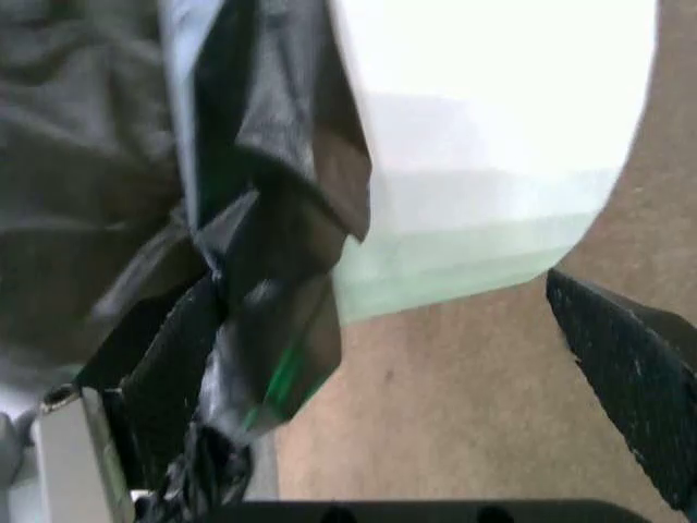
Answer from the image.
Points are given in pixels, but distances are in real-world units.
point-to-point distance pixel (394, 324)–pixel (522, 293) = 22 cm
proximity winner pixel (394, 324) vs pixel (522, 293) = Pixel (522, 293)
